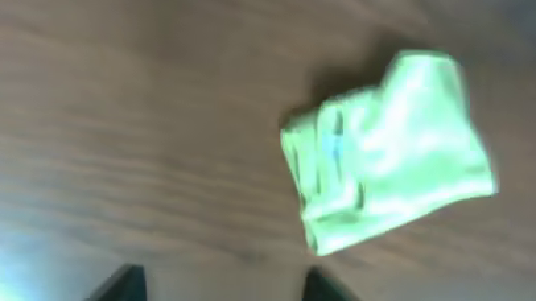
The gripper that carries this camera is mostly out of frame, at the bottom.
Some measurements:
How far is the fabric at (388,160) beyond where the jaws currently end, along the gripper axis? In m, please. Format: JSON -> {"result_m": 0.204}
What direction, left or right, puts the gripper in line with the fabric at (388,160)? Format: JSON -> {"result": "right"}
